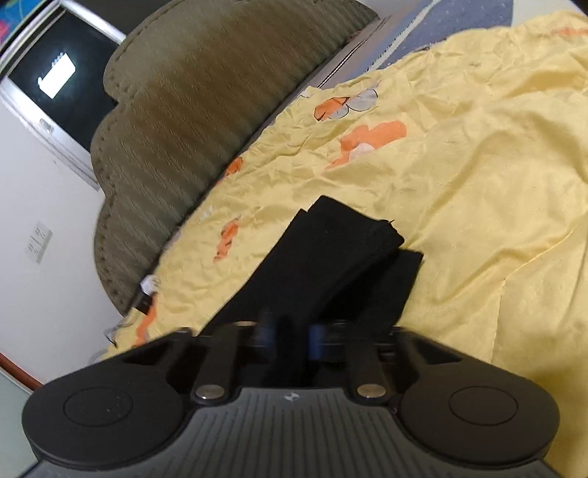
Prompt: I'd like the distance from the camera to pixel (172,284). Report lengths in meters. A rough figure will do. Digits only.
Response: 0.42

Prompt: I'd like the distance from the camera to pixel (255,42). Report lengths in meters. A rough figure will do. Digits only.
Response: 1.10

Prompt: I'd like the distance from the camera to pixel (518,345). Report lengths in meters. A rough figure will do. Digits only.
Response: 0.07

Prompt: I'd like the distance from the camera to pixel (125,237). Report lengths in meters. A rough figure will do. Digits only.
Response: 0.93

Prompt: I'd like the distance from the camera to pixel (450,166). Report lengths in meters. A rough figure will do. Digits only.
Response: 0.13

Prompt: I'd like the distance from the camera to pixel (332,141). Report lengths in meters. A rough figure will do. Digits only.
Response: 0.31

